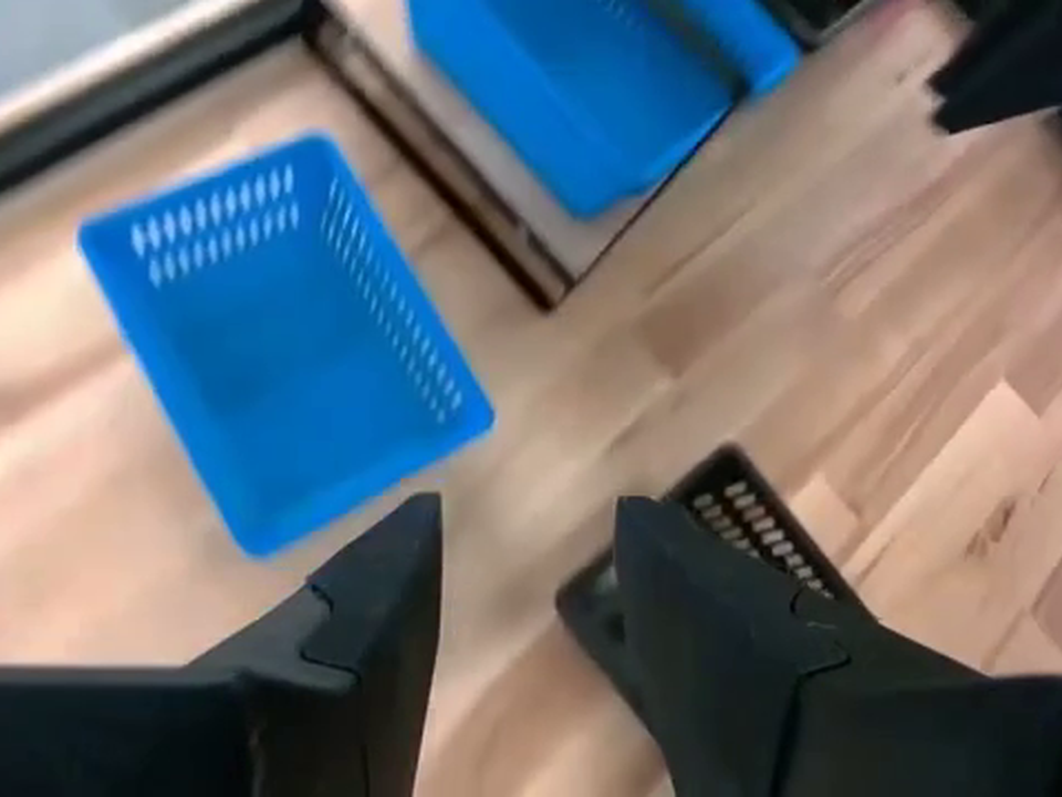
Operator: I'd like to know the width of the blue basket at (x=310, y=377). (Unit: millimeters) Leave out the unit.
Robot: 115
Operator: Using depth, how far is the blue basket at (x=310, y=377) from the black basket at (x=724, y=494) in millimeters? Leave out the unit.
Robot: 206
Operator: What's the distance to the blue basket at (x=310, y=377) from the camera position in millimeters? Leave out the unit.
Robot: 345
